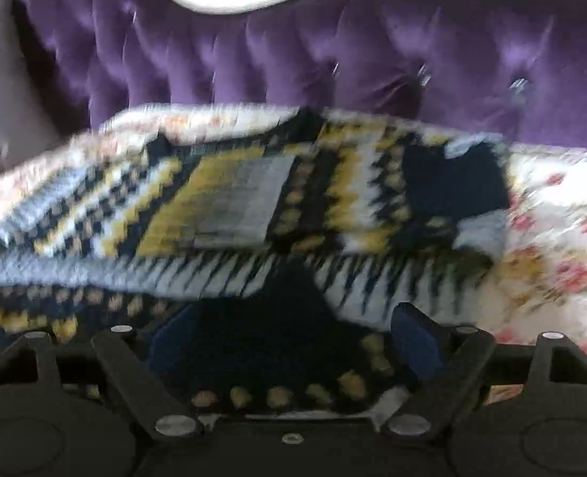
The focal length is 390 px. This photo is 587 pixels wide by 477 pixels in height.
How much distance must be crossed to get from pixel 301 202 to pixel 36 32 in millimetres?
639

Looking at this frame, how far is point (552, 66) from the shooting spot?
221mm

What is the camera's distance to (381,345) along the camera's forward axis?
6.20 inches

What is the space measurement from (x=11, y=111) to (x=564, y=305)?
0.686 m

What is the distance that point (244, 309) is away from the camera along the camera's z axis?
0.189 metres

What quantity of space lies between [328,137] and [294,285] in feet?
0.514

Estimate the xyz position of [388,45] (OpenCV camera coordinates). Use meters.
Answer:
(0.082, -0.165, 0.300)

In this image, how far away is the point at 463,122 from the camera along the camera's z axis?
0.289m

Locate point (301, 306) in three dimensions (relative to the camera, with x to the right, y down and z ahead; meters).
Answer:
(0.004, 0.032, 0.182)

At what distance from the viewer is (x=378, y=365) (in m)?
0.150

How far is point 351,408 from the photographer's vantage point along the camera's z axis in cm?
13.8

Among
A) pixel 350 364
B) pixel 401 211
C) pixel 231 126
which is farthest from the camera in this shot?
pixel 231 126

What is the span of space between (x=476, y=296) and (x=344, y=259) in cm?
6.9

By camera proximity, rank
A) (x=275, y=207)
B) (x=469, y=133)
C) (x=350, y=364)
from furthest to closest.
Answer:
(x=469, y=133) → (x=275, y=207) → (x=350, y=364)

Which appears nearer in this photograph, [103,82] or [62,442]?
[62,442]

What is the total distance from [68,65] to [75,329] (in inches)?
22.17

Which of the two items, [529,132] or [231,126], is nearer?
[529,132]

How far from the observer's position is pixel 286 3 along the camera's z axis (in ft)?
1.182

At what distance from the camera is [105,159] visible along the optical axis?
1.383 ft

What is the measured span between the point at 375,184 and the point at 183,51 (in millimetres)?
379

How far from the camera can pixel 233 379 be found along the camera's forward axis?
15.8cm

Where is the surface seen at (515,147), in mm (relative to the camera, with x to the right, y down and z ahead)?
(167, -66, 255)

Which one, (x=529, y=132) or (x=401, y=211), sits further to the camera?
(x=529, y=132)
